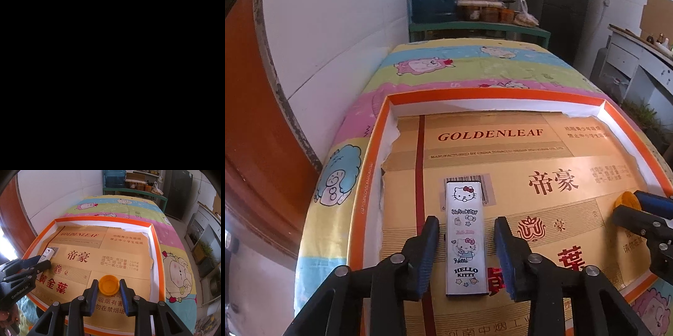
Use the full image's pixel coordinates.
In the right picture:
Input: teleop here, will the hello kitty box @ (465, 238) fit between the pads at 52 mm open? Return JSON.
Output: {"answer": true}
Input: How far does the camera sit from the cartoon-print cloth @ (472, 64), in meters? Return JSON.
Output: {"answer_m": 0.34}
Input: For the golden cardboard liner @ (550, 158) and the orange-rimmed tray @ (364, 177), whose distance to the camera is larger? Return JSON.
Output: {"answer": "golden cardboard liner"}
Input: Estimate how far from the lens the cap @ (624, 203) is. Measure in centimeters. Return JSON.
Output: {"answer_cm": 13}
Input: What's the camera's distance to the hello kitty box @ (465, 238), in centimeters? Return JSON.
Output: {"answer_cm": 11}
